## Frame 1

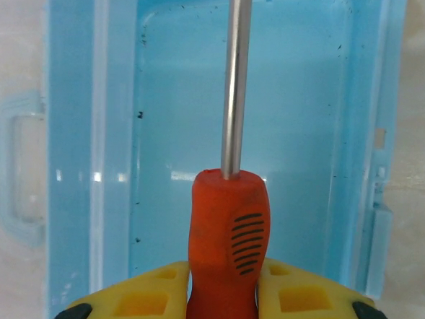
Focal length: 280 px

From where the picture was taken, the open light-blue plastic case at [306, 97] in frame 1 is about 17.1 centimeters away.
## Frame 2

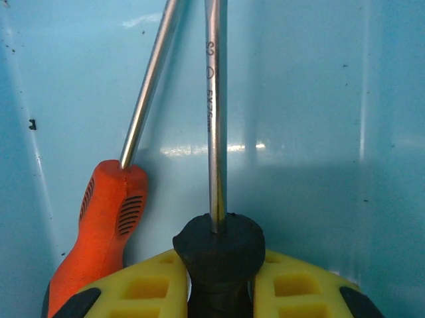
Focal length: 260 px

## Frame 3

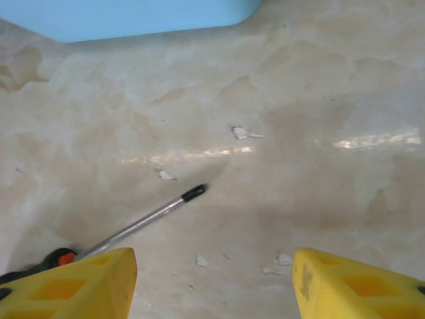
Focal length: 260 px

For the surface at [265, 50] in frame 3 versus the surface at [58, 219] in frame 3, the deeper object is the surface at [58, 219] in frame 3.
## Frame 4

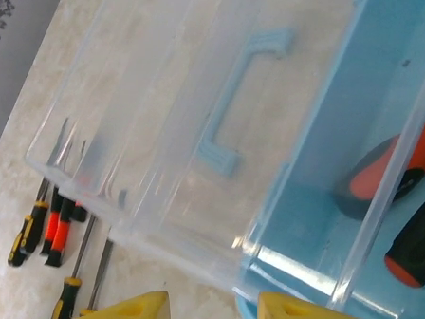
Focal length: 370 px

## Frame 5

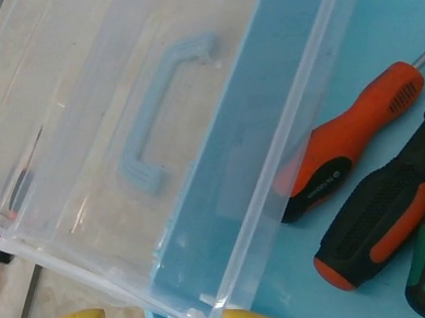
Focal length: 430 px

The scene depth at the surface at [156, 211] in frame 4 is 33.8 centimeters.
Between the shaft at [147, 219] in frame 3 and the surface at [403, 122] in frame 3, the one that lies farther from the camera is the shaft at [147, 219] in frame 3.
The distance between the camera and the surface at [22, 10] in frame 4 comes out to 65.7 centimeters.
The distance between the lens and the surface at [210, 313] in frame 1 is 6.9 centimeters.
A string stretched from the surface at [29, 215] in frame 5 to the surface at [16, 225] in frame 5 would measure 0.6 centimeters.
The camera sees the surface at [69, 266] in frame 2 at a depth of 9.8 centimeters.
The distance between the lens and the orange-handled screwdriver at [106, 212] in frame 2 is 9.0 centimeters.
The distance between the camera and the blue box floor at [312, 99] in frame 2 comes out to 8.0 centimeters.
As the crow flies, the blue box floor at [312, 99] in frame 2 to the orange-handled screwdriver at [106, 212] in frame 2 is 7.7 centimeters.
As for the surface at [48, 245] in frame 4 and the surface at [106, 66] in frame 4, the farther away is the surface at [106, 66] in frame 4.
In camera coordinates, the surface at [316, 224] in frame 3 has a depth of 13.5 centimeters.
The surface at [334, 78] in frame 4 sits 19.6 centimeters from the camera.
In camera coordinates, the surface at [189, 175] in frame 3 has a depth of 15.1 centimeters.
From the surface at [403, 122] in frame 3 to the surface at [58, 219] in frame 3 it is 21.2 centimeters.
